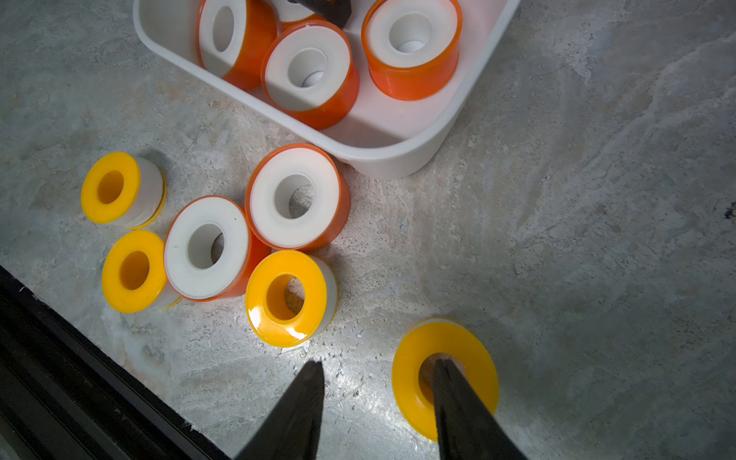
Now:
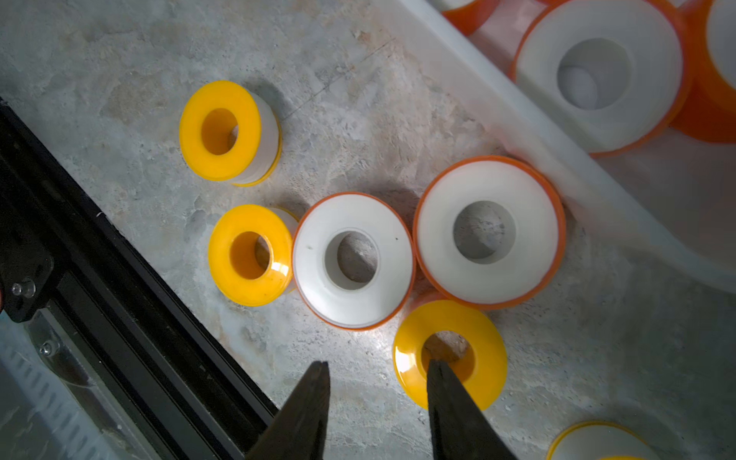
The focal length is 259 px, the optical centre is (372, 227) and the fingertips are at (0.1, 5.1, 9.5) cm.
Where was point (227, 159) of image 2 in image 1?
[116, 203]
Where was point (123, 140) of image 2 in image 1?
[46, 223]
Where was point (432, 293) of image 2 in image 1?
[269, 253]
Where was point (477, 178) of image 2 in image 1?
[282, 162]
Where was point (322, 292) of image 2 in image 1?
[187, 276]
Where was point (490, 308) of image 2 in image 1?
[315, 251]
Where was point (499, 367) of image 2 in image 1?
[320, 289]
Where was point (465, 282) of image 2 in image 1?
[288, 235]
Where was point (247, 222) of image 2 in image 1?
[132, 245]
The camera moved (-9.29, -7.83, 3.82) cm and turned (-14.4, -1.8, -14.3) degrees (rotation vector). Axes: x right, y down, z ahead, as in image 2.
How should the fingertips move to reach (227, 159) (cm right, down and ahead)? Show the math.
Match in image 1: (116, 203)
Lens distortion: small
With the camera's turn undone = (116, 203) rotated by (14.4, 1.8, 14.3) degrees = (133, 70)
Parallax in x = 133 - 227 = -94 px
Pixels from centre = 133 - 372 = -239 px
Depth = (focal length × move right - pixels from centre × move ahead) / parallax = (259 × (-9.29) - (-239) × 3.82) / (-94) = (-2406.11 - (-912.98)) / (-94) = -1493.13 / (-94) = 15.9 cm
Right of the camera ≈ -8.9 cm
Down from the camera ≈ -3.9 cm
From the fingertips = (right, down, depth) - fingertips = (-8.9, -3.9, 15.9) - (0.1, 5.1, 9.5) = (-9.0, -9.0, 6.4) cm
Between the fingers? no
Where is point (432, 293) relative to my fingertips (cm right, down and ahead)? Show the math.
Match in image 1: (269, 253)
Lens distortion: small
With the camera's turn undone = (269, 253) rotated by (14.4, 1.8, 14.3) degrees = (281, 163)
Parallax in x = 281 - 432 = -151 px
Pixels from centre = 281 - 372 = -91 px
Depth = (focal length × move right - pixels from centre × move ahead) / parallax = (259 × (-9.29) - (-91) × 3.82) / (-151) = (-2406.11 - (-347.62)) / (-151) = -2058.49 / (-151) = 13.6 cm
Right of the camera ≈ 3.2 cm
Down from the camera ≈ 3.2 cm
From the fingertips = (right, down, depth) - fingertips = (3.2, 3.2, 13.6) - (0.1, 5.1, 9.5) = (3.1, -1.9, 4.1) cm
Between the fingers? no
